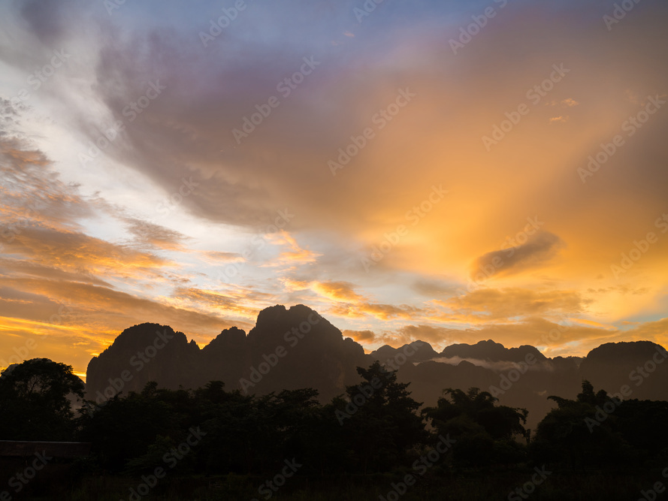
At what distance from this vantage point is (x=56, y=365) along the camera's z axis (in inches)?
1623

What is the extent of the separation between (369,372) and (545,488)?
31444 mm

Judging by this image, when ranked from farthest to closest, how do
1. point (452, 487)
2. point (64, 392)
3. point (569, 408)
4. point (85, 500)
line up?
point (64, 392)
point (569, 408)
point (452, 487)
point (85, 500)

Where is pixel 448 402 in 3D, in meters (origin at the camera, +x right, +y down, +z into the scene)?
(15.52, 21.04, 52.15)

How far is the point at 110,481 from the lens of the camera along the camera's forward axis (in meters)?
20.5

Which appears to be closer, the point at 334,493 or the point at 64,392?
the point at 334,493

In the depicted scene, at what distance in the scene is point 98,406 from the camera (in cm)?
3120

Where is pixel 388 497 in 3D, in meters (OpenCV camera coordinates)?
(2.54, 11.71, 17.77)

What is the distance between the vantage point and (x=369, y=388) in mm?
45333

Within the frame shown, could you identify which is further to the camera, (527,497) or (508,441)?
(508,441)

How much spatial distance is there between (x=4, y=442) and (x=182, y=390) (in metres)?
17.8

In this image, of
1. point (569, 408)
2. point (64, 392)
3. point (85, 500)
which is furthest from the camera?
point (64, 392)

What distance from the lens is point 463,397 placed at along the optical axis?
170 ft

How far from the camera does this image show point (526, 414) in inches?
1807

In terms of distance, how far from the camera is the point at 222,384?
48.2 metres

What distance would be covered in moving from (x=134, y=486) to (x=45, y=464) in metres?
8.73

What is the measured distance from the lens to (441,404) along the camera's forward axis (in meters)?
51.7

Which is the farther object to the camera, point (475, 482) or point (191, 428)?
point (191, 428)

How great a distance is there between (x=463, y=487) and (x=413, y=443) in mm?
25316

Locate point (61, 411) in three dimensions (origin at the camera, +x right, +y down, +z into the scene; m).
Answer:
(-29.43, 17.59, 39.49)

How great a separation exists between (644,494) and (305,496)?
14770 millimetres

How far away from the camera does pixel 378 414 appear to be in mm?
41128

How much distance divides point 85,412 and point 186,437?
10043mm
